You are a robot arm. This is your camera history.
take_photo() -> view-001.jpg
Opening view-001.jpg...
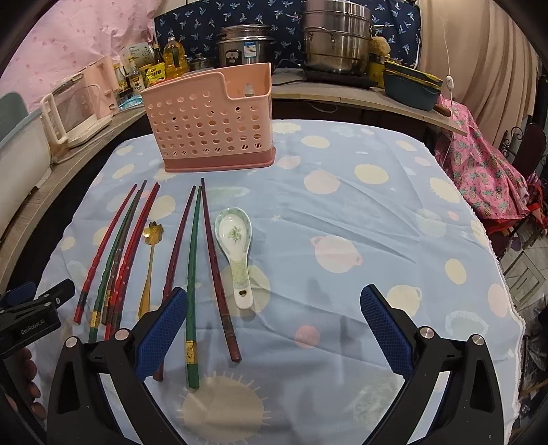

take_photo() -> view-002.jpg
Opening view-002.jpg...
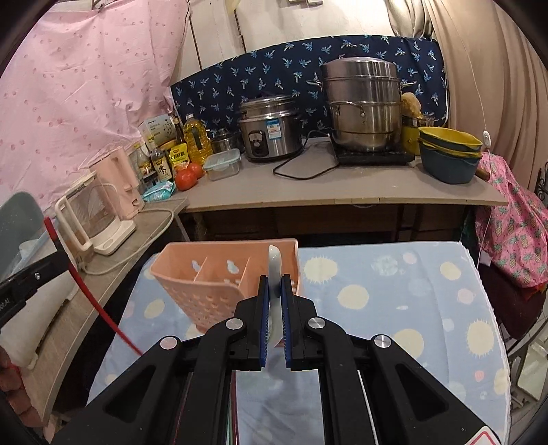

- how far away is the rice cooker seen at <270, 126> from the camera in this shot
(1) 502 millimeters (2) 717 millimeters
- 2
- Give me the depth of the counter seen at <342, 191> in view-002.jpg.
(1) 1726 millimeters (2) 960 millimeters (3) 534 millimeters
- 3
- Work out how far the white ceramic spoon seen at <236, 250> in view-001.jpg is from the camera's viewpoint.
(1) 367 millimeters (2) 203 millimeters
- 2
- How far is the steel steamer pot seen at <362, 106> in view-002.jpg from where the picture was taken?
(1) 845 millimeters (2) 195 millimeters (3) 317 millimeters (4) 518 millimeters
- 4
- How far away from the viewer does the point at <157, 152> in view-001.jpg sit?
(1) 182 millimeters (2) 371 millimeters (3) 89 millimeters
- 2
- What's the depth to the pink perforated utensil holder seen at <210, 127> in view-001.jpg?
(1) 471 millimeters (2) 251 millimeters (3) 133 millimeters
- 2
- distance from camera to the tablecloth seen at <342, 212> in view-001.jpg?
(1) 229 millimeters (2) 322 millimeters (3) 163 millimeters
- 1
